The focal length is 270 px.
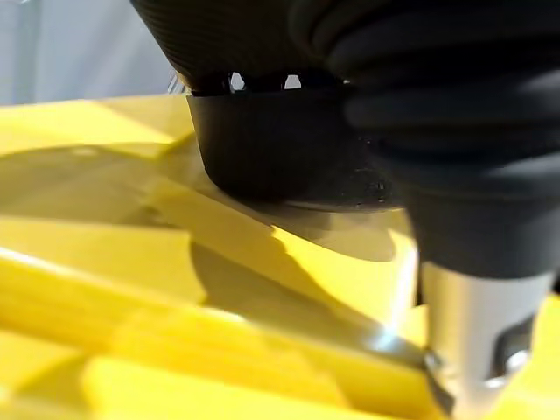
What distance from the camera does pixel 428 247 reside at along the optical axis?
66 mm

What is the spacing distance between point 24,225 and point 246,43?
9.2 centimetres

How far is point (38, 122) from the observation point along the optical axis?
0.186 meters

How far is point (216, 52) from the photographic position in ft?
0.288

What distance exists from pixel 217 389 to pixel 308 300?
40 millimetres

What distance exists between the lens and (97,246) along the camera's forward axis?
9.8 centimetres

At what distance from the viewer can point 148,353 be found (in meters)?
0.082

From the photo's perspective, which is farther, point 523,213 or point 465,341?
point 465,341

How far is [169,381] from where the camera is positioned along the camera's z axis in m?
0.080

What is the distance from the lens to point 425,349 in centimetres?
8.3

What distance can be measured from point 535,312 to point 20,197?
0.167 meters

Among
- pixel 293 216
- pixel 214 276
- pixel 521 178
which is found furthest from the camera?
pixel 293 216

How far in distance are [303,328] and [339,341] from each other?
1.2 cm

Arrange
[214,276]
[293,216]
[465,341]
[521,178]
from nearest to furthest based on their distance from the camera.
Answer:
[521,178] < [465,341] < [214,276] < [293,216]

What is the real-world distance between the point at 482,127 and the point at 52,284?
116 millimetres

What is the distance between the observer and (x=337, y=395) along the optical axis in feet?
0.288

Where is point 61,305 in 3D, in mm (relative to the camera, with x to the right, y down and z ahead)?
(-67, 24, 82)

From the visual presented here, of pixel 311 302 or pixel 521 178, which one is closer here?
pixel 521 178

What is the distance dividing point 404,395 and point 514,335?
0.037 meters

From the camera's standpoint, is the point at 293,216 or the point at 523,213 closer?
the point at 523,213

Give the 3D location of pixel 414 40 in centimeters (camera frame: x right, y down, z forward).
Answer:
(2.2, -3.2, 4.7)

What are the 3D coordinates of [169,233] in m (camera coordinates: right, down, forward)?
(-0.049, 0.003, 0.115)

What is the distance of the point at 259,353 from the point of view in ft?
0.272
